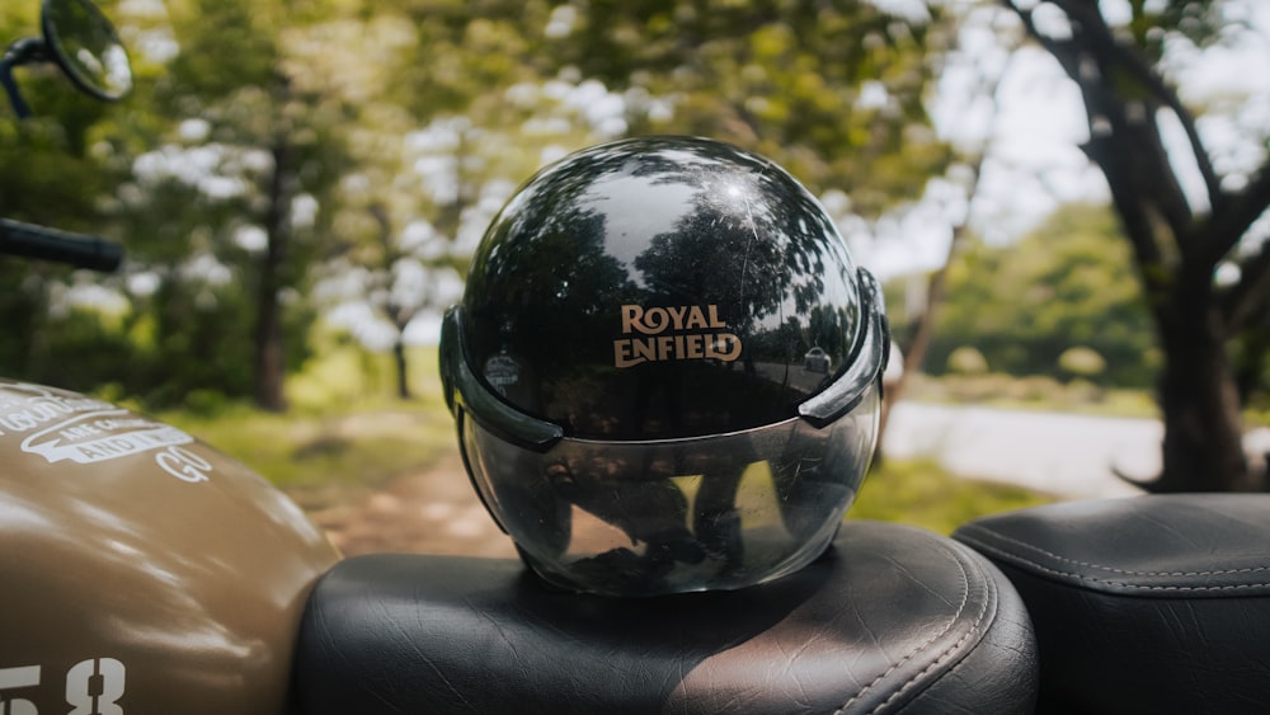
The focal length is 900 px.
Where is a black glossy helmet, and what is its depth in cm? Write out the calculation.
Position in the image: (666, 370)
Endpoints: (647, 137), (681, 591)
Size in the image = sqrt((681 - 647)^2 + (591 - 137)^2) = 455 px
True size ≈ 25.7 cm
Depth = focal length * true size / size in the image = 900 * 25.7 / 455 = 50.8 cm
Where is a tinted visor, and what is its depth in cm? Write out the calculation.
Position in the image: (551, 432)
Endpoints: (445, 394), (887, 360)
Size in the image = sqrt((887 - 445)^2 + (394 - 360)^2) = 443 px
True size ≈ 26.1 cm
Depth = focal length * true size / size in the image = 900 * 26.1 / 443 = 53.0 cm
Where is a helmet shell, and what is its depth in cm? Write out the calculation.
Position in the image: (659, 294)
Endpoints: (465, 301), (857, 286)
Size in the image = sqrt((857 - 465)^2 + (301 - 286)^2) = 392 px
True size ≈ 22.2 cm
Depth = focal length * true size / size in the image = 900 * 22.2 / 392 = 51.0 cm
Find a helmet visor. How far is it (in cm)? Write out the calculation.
Position in the image: (676, 502)
Endpoints: (493, 513), (859, 487)
Size in the image = sqrt((859 - 493)^2 + (513 - 487)^2) = 367 px
True size ≈ 20.7 cm
Depth = focal length * true size / size in the image = 900 * 20.7 / 367 = 50.8 cm
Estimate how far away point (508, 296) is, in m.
0.517
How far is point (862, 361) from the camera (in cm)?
53.9
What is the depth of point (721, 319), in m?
0.491
